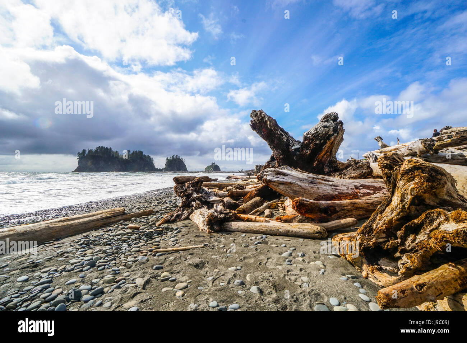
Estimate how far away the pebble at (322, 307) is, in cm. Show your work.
Opposite edges: (314, 309), (329, 309)
Physical size ≈ 19.1 cm
Size in the image = 329 - 314 = 15 px
Focal length ≈ 190 px
Depth = focal length · physical size / size in the image = 190 · 19.1 / 15 = 241.9 cm
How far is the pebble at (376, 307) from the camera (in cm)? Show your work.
Opposite edges: (368, 303), (382, 310)
Physical size ≈ 19.5 cm
Size in the image = √((382 - 368)² + (310 - 303)²) = 16 px
Depth = focal length · physical size / size in the image = 190 · 19.5 / 16 = 231.6 cm
